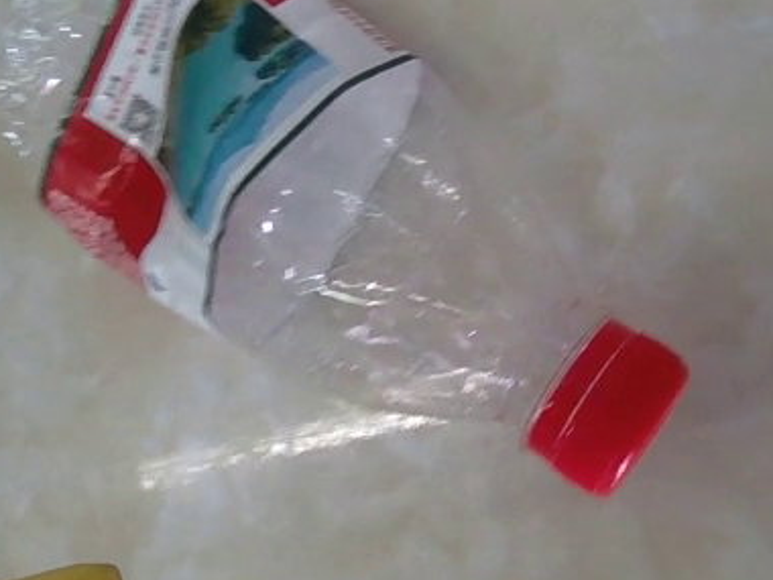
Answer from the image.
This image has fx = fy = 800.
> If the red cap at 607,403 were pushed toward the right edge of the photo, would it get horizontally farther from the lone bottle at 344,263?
yes
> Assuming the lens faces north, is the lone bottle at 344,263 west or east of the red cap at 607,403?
west
